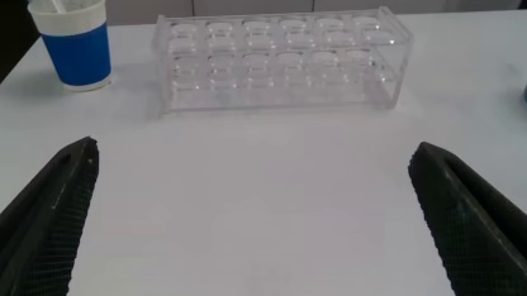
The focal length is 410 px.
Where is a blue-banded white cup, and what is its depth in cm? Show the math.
Location: (72, 29)
Opposite edges: (45, 43), (107, 38)
Apparent size = √((107 − 45)² + (43 − 38)²) = 62 px
Physical size ≈ 6.3 cm
Depth = focal length × physical size / apparent size = 410 × 6.3 / 62 = 41.7 cm
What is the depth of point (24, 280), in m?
0.074
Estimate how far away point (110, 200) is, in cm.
32.7
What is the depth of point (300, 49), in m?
0.378
